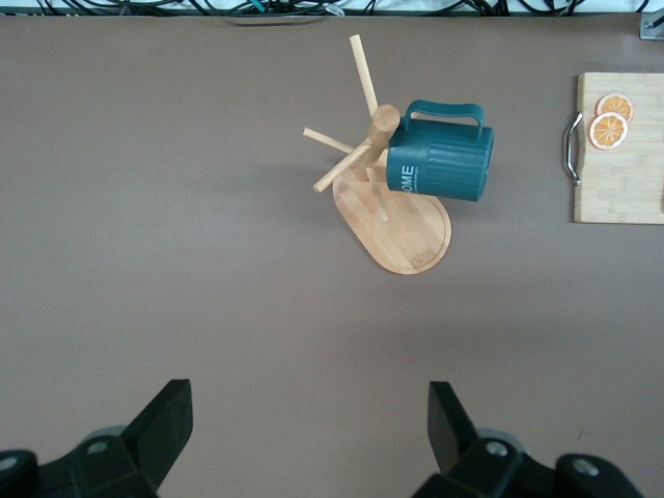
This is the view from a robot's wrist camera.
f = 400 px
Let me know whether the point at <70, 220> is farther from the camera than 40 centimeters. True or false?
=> True.
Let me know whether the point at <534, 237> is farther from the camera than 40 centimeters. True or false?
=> True.
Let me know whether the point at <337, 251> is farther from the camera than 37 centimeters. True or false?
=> True.
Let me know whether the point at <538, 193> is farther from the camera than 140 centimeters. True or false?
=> False.
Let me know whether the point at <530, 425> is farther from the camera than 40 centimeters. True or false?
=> True.
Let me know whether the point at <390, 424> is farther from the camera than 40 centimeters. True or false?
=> True.
